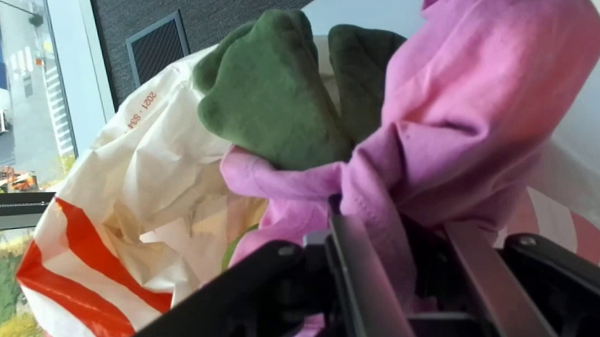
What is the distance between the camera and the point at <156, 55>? 54.3 in
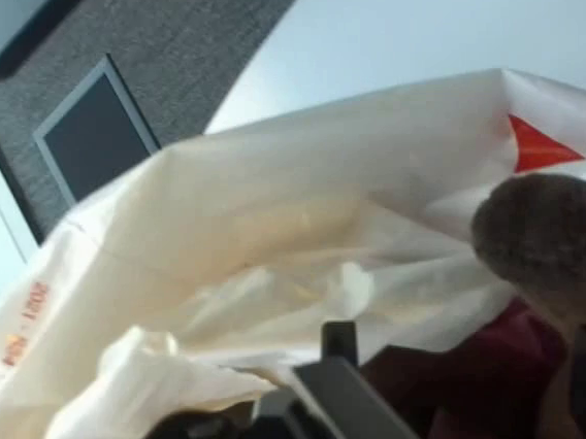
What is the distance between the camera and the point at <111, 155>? 55.6 in
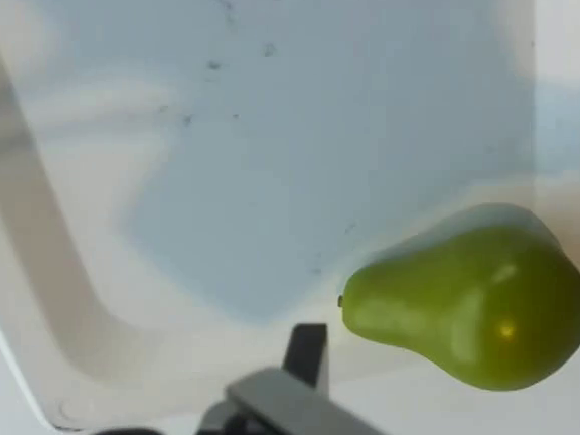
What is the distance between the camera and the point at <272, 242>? 12.0 in
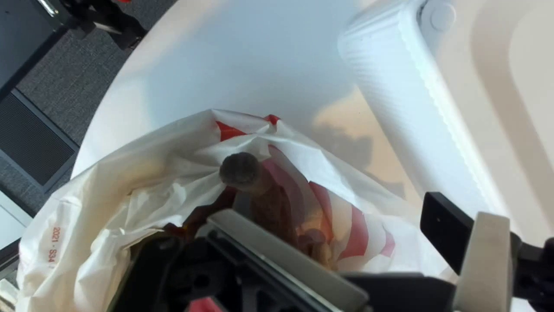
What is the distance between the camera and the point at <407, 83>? 8.0 in
